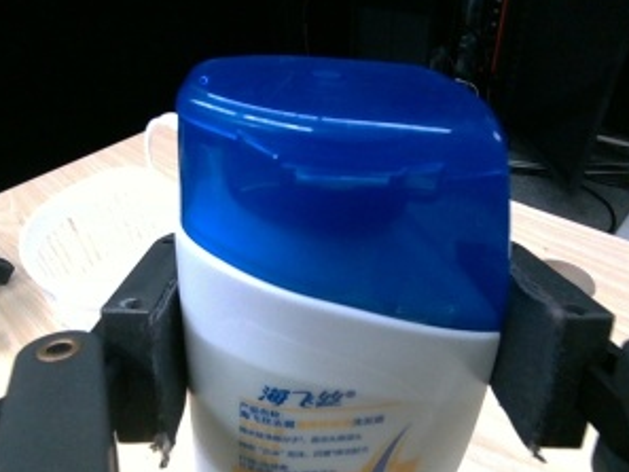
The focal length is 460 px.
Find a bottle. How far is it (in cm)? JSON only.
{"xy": [337, 291], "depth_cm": 6.6}
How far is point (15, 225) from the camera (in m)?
0.499
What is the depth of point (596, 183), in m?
1.599
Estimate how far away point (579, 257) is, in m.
0.384
